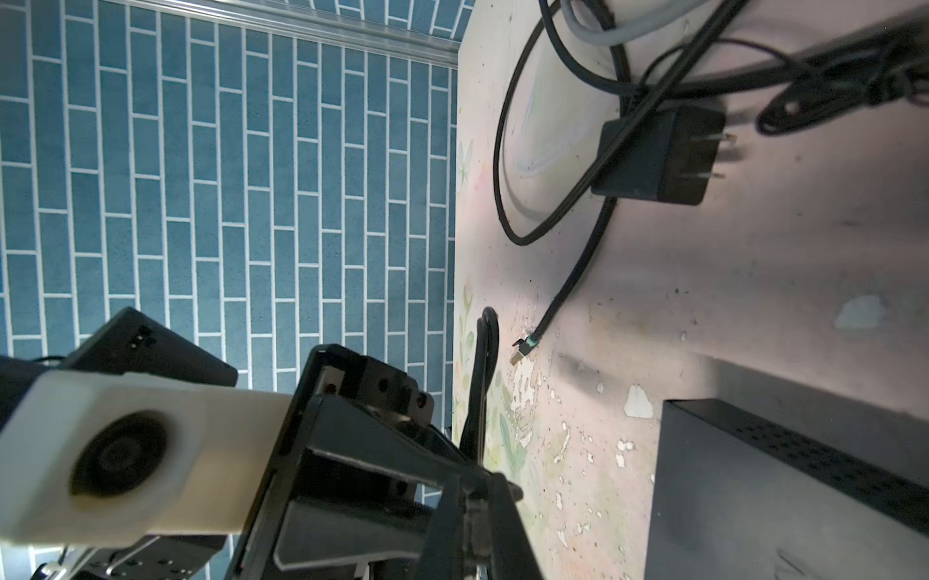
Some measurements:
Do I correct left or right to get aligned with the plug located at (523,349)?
Right.

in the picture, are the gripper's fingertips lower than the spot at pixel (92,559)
No.

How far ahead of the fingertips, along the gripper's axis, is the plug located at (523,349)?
Approx. 18.3 cm.

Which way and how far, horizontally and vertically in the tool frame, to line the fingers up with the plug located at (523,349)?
Right: 4.9 cm, down: 8.0 cm.

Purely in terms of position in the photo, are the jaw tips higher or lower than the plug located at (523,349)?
Lower.

